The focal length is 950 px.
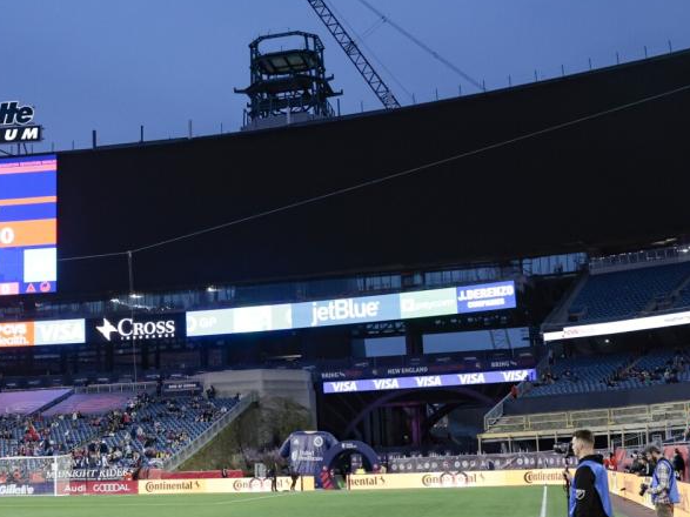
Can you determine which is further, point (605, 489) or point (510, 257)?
point (510, 257)

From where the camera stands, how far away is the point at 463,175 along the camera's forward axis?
6535 cm

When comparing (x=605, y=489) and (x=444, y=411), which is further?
(x=444, y=411)

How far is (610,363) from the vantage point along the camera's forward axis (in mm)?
63485

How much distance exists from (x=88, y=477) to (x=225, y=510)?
24266mm

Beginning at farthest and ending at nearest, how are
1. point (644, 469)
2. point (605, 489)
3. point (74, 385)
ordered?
point (74, 385) > point (644, 469) > point (605, 489)

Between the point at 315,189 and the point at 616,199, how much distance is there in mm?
19891

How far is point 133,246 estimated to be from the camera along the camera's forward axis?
226 ft

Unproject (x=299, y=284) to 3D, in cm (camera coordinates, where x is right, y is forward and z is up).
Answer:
(-340, 6942, -194)

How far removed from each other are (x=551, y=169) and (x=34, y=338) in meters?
39.0

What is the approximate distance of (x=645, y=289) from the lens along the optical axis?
6420 centimetres

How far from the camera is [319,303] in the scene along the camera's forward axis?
6706 centimetres

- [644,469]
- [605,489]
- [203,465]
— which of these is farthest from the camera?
[203,465]

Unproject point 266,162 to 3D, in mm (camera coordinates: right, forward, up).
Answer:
(-5719, 68395, 6880)

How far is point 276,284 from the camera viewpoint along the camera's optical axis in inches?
2728

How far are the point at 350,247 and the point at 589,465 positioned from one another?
183 feet

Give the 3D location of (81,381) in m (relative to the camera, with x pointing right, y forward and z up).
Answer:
(-21.01, 73.58, -9.79)

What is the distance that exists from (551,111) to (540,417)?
66.2 ft

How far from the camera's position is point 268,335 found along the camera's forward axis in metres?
72.3

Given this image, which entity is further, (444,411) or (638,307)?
(444,411)

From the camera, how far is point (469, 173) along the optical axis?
214 feet

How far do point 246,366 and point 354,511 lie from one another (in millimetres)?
42677

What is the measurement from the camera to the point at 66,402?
227 ft
